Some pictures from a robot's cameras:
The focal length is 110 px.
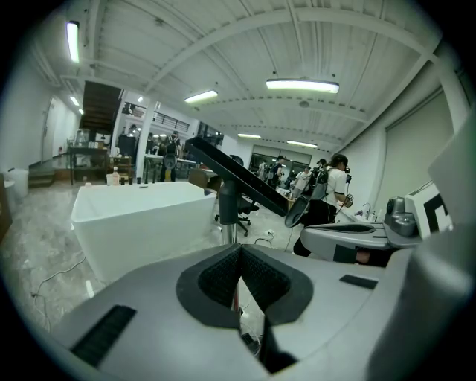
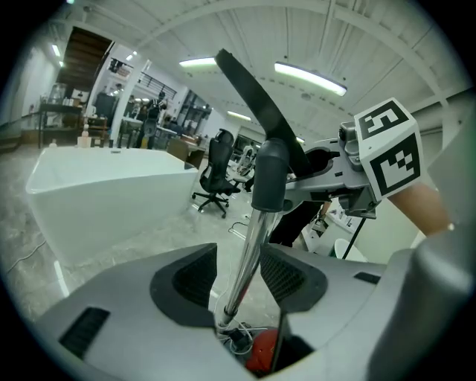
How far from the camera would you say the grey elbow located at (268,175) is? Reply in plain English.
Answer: The camera is separated from the grey elbow located at (268,175) by 0.11 m.
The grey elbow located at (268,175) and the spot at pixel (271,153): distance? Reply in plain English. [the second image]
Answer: The Euclidean distance from the grey elbow located at (268,175) to the spot at pixel (271,153) measures 0.02 m.
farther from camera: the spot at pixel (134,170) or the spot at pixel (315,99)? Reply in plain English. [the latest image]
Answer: Depth comparison of the spot at pixel (134,170) and the spot at pixel (315,99): the farther is the spot at pixel (315,99).
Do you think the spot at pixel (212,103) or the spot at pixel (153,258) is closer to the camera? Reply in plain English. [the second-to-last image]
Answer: Between the spot at pixel (153,258) and the spot at pixel (212,103), the nearer to the camera turns out to be the spot at pixel (153,258).
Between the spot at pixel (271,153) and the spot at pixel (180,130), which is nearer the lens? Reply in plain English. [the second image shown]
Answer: Of the spot at pixel (180,130) and the spot at pixel (271,153), the lower depth value goes to the spot at pixel (271,153).
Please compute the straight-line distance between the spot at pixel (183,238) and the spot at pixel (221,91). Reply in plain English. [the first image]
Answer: distance from the spot at pixel (183,238) to the spot at pixel (221,91) is roughly 3.37 m
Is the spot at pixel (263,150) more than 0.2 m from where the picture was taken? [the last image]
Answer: no
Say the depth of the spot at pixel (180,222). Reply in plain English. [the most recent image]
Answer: The spot at pixel (180,222) appears at a camera distance of 1.18 m.
